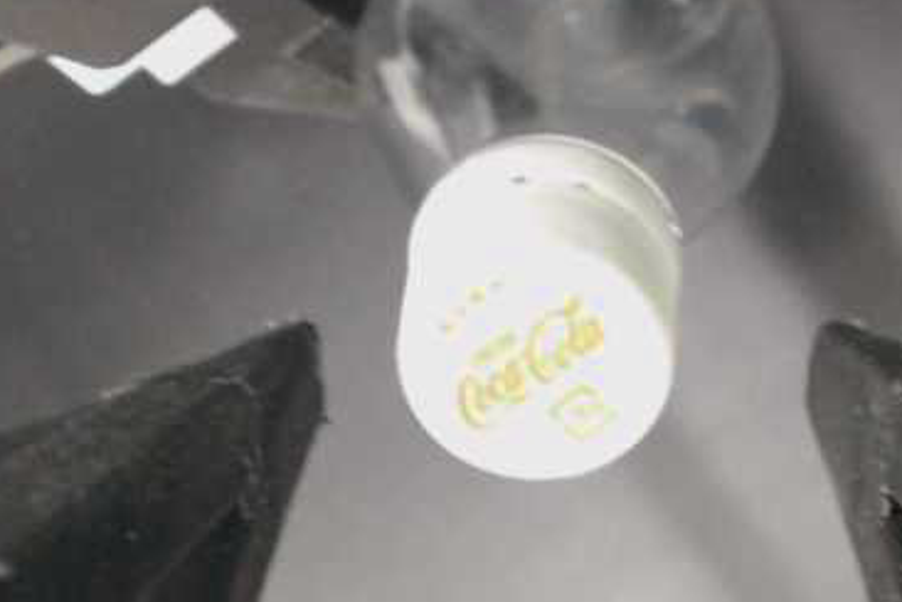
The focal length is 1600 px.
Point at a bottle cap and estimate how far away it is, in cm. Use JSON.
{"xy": [533, 349], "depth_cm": 16.8}
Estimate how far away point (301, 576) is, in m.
0.44
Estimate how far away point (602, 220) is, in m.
0.17
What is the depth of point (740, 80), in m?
0.23
